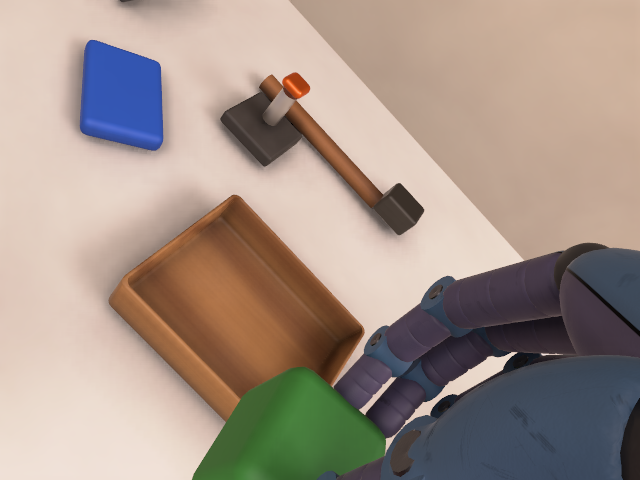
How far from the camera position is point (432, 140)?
111.4 centimetres

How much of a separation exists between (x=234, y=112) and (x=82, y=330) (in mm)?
231

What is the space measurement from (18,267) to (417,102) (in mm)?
934

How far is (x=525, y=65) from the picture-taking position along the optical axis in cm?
94.6

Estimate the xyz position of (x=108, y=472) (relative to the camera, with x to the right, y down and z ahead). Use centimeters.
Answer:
(-11.9, 13.1, 27.8)

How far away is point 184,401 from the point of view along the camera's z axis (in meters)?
0.320

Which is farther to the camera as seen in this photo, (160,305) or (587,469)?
(160,305)

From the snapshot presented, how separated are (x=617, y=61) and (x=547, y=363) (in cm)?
98.0

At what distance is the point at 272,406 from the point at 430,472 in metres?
0.077

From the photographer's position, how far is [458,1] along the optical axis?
0.943 m

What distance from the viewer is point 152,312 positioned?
299 millimetres

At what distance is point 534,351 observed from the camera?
0.163 meters

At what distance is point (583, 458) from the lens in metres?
0.075

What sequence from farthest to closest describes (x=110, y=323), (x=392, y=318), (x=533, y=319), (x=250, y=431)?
(x=392, y=318) → (x=110, y=323) → (x=250, y=431) → (x=533, y=319)

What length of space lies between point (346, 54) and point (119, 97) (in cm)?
81.2

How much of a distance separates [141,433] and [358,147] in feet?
1.251

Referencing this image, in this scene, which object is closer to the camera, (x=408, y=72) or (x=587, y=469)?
(x=587, y=469)

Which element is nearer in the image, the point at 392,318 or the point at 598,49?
the point at 392,318

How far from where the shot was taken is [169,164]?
0.402 metres

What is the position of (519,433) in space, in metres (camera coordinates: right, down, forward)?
(0.034, 0.033, 0.084)

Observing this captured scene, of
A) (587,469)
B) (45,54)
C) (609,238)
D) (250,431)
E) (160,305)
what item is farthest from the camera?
(609,238)

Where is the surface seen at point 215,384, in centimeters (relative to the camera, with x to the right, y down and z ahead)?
(-6.5, 8.9, 30.6)

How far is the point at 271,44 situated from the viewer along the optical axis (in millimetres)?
564
